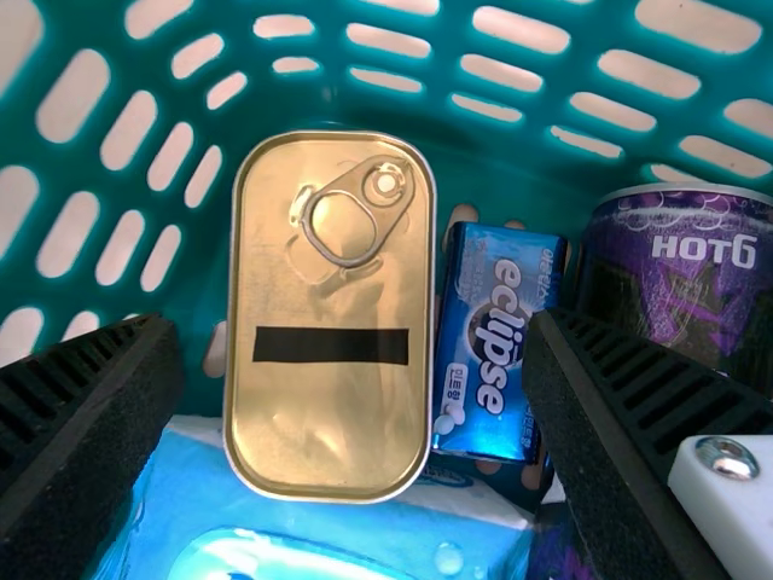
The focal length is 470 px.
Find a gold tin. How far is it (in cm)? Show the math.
Location: (325, 417)
Edge pixels: (325, 501), (335, 131)
Size in pixels = sqrt((335 - 325)**2 + (501 - 131)**2) = 370 px
Physical size ~ 10.2 cm
Depth = focal length * physical size / size in pixels = 470 * 10.2 / 370 = 13.0 cm
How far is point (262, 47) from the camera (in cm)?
14.2
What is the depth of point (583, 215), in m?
0.173
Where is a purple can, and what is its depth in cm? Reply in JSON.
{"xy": [675, 273], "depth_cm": 12.7}
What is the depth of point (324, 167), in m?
0.134
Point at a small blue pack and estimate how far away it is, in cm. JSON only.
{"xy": [489, 338], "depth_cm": 15.6}
